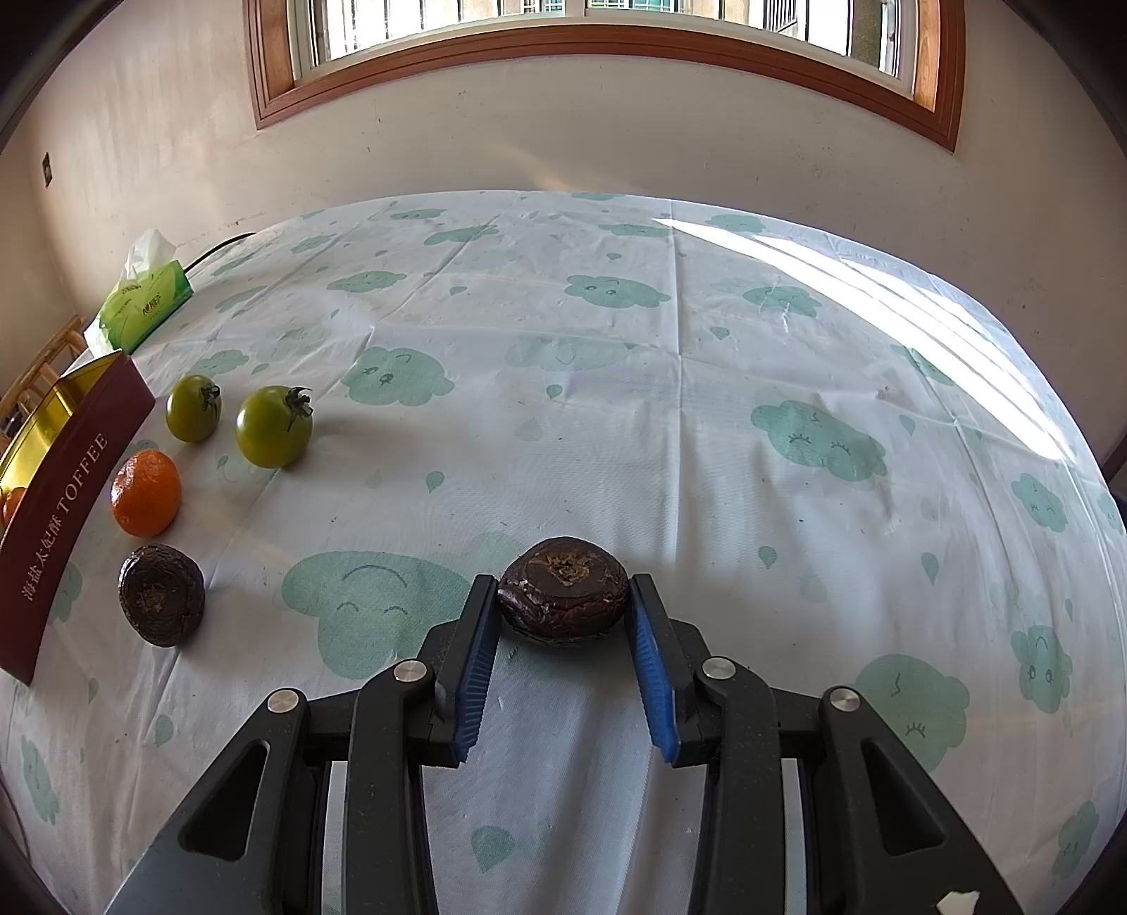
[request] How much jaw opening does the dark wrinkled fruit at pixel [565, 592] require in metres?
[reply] About 0.031 meters, judging by the image.
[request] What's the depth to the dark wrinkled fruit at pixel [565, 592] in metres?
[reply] I'd say 0.107 meters.
